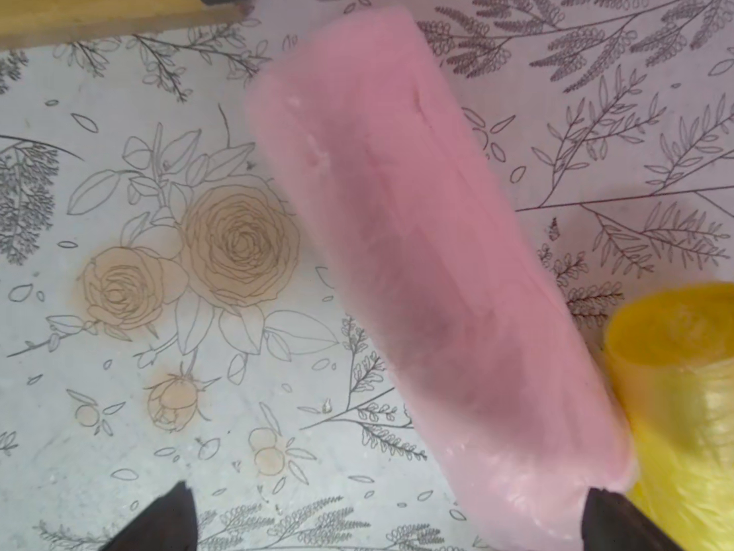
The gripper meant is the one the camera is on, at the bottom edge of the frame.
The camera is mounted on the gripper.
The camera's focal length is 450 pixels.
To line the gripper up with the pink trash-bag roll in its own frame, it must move 6.8 cm up.
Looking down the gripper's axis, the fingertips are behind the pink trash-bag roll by 4.6 cm.
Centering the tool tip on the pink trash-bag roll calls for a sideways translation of 0.6 cm to the left.
